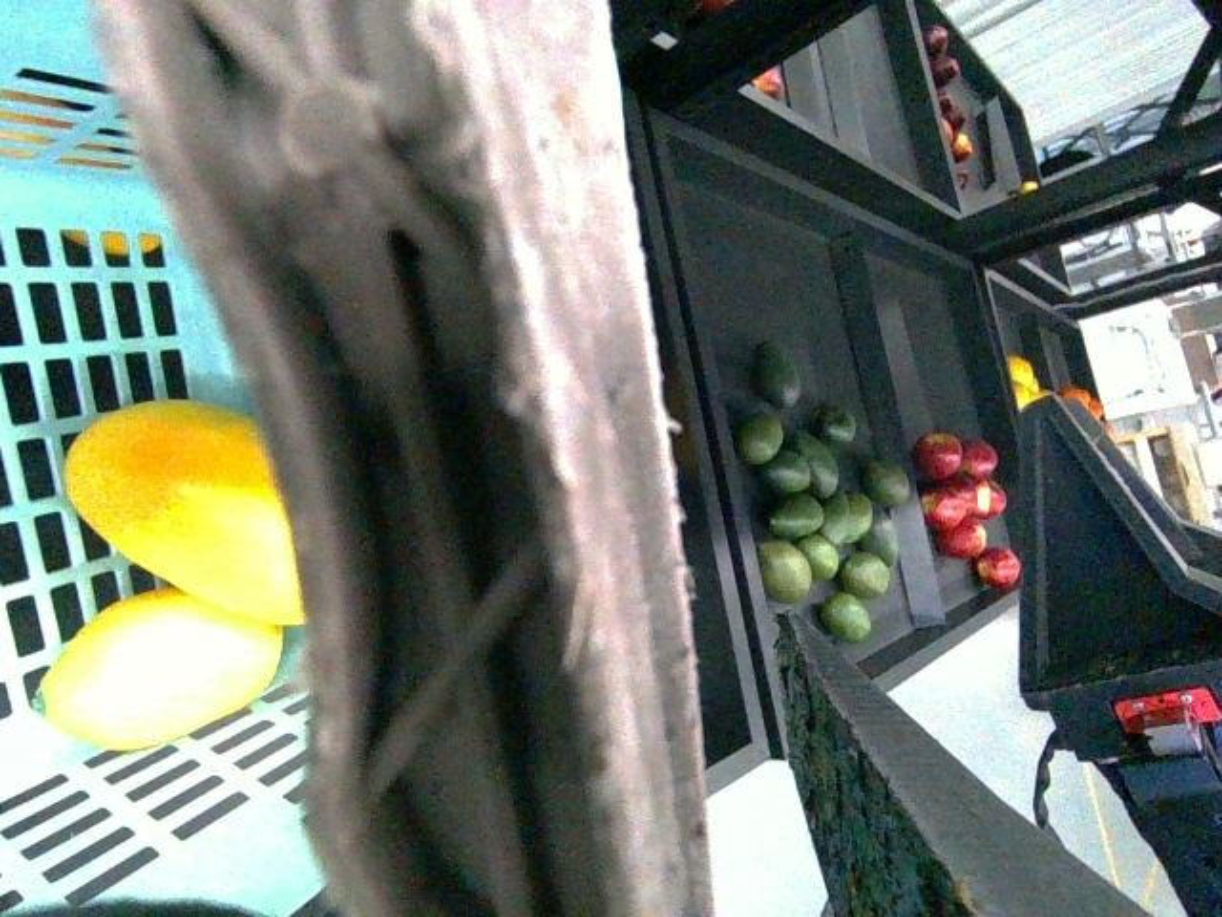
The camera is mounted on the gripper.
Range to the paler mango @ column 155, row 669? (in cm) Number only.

25.8

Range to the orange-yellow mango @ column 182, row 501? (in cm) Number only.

25.0

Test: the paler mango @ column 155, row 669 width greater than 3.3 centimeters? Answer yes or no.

Yes

